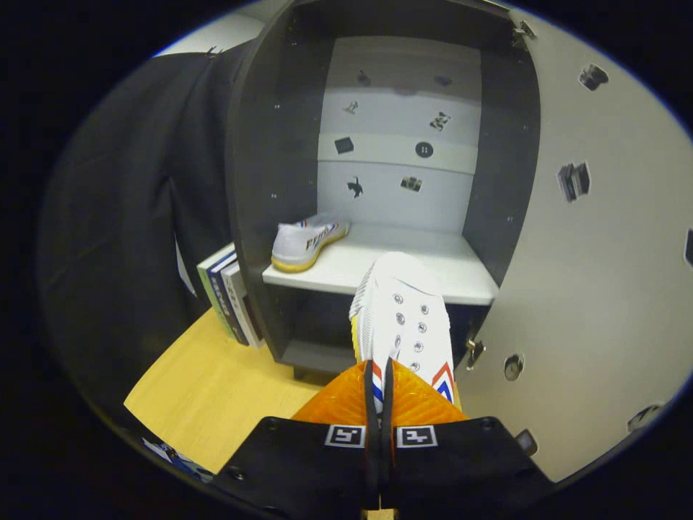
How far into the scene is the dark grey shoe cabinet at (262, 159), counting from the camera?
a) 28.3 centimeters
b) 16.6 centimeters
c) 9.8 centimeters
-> a)
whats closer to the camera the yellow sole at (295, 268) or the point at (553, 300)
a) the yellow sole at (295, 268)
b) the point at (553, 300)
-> b)
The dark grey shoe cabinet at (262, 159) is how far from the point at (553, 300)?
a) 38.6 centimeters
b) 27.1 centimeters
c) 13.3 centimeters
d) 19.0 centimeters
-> a)
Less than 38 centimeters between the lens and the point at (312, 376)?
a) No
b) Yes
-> a)
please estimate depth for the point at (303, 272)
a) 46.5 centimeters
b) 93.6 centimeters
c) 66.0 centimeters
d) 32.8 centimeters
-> d)
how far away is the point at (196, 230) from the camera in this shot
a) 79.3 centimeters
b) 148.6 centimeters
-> a)
